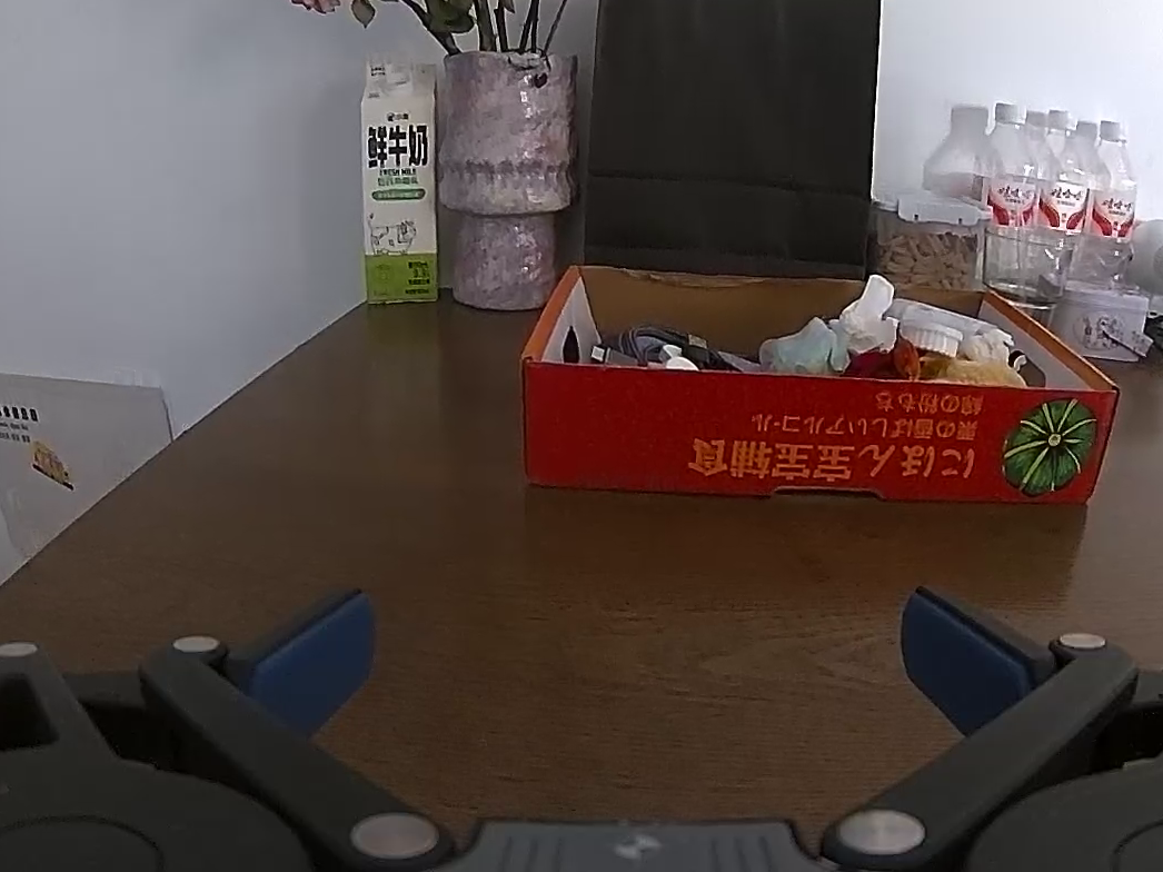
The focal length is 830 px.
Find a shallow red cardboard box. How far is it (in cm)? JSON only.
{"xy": [748, 434], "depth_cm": 42.2}
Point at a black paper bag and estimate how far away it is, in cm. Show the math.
Location: (731, 148)
Edge pixels: (591, 113), (873, 127)
Size in pixels = sqrt((873 - 591)**2 + (127 - 113)**2) = 282 px
True size ~ 25.0 cm
Distance = focal length * true size / size in pixels = 830 * 25.0 / 282 = 73.6 cm
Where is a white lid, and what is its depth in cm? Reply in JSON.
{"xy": [915, 204], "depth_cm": 70.3}
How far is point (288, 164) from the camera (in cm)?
85.6
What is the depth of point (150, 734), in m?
0.079
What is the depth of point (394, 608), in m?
0.335
